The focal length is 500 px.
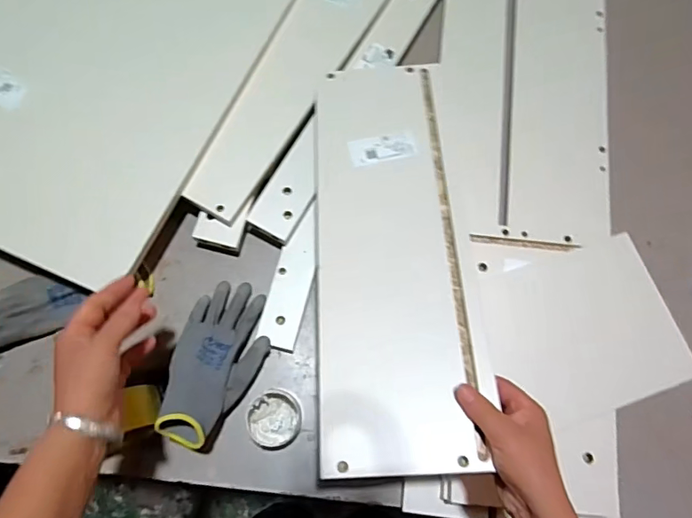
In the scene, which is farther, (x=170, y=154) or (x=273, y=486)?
(x=170, y=154)

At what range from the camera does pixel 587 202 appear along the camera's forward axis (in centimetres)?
70.2

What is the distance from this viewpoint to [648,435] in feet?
1.98

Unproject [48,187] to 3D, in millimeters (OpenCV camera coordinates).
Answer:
(-435, -105, 729)

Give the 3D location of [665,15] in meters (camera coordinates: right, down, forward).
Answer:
(0.579, -0.442, 0.903)

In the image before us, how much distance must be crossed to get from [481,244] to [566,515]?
1.060 ft

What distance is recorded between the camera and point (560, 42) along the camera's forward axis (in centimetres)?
77.2

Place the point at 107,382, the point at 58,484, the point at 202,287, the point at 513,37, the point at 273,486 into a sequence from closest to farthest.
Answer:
the point at 58,484
the point at 107,382
the point at 273,486
the point at 202,287
the point at 513,37

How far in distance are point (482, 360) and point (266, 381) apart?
280 mm

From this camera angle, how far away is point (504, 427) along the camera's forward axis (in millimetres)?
423

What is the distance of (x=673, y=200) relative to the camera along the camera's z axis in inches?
30.54

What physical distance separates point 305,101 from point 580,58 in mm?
428

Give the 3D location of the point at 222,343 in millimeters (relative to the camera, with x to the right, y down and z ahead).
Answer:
(-147, 101, 595)

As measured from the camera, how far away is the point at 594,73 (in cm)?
75.0

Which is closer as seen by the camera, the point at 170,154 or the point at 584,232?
the point at 584,232

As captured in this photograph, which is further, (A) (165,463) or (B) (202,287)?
(B) (202,287)

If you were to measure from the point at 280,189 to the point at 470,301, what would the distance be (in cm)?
29.5

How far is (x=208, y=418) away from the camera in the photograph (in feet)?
1.78

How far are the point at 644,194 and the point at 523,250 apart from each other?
315mm

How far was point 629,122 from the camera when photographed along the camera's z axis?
0.85 metres

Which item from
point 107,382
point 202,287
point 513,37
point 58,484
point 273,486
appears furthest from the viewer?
point 513,37

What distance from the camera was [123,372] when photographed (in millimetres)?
469

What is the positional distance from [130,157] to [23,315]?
0.30 m
